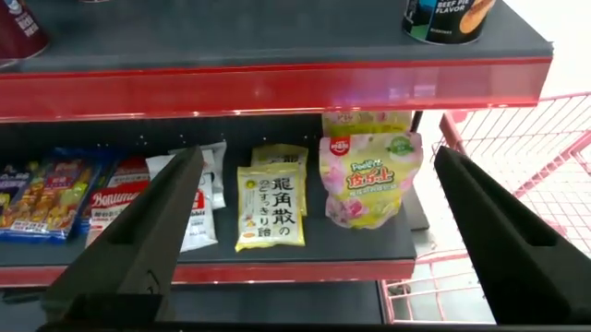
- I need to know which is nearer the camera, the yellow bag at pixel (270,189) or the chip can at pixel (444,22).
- the chip can
